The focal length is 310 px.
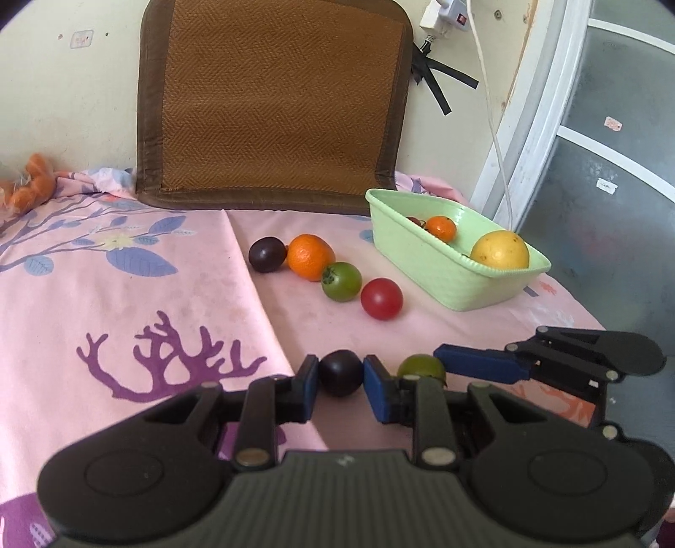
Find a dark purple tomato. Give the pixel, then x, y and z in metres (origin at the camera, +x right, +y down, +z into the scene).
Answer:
(341, 371), at (-0.002, 0.038, 0.142)

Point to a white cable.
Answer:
(494, 139)

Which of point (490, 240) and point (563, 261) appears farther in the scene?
point (563, 261)

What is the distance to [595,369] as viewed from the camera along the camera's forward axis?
119mm

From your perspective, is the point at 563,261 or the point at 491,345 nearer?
the point at 491,345

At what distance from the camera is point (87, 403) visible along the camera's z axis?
0.107 metres

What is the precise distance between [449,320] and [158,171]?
39.2 centimetres

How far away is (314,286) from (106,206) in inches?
10.50

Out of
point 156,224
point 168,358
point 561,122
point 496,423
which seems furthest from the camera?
point 561,122

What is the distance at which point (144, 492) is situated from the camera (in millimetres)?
41

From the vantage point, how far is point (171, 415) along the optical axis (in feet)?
0.255

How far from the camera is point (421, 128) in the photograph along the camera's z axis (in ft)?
1.610

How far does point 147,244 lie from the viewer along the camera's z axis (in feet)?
0.750

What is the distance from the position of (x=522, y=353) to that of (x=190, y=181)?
0.405 metres

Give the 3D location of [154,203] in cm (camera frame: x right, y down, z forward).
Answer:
(-22.1, -10.0, 30.6)

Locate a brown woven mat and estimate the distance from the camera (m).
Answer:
(279, 106), 0.358 m

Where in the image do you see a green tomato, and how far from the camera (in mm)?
(342, 281), 218 mm

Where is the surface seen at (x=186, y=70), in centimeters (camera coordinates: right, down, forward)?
(-19.8, -27.5, 28.4)

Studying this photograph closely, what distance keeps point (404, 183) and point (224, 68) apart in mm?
339

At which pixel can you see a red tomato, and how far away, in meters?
(382, 298), 0.212 meters

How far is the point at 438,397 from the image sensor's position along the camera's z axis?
8.9cm

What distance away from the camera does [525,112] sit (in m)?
0.491

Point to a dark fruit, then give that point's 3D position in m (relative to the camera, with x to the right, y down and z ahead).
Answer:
[267,254], at (-0.058, -0.027, 0.227)
